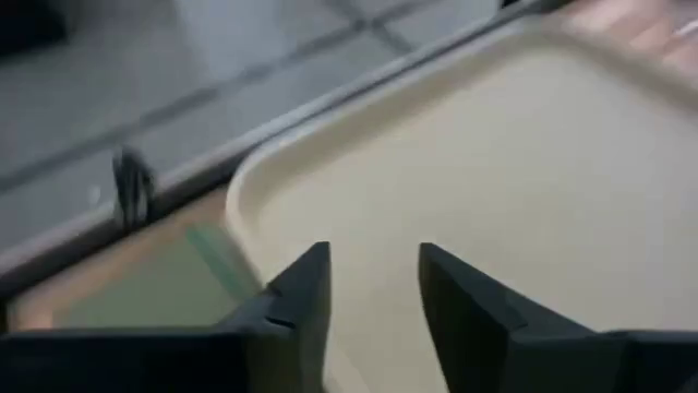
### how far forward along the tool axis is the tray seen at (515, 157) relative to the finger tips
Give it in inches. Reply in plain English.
The fingertips would draw level with the tray seen at (515, 157) after a forward move of 9.0 inches.

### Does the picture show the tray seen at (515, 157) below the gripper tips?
No.

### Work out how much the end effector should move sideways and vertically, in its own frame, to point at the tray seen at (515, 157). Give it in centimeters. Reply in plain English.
The alignment correction needed for the tray seen at (515, 157) in gripper coordinates is 14.3 centimeters to the right and 2.0 centimeters down.

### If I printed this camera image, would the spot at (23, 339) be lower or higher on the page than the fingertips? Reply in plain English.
In the camera image, the spot at (23, 339) appears lower than the fingertips.

